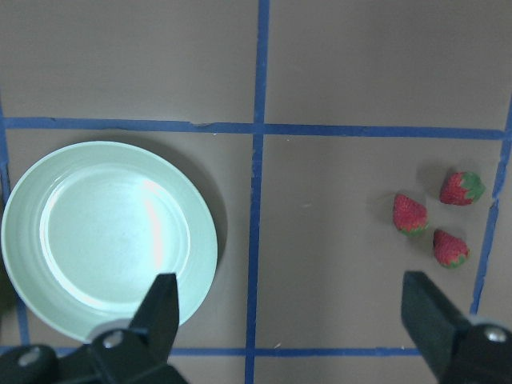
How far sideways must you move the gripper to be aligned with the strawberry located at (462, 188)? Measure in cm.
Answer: right: 16.5
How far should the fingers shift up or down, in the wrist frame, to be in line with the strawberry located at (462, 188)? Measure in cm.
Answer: up: 0.3
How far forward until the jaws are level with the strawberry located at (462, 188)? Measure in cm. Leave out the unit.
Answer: 18.7
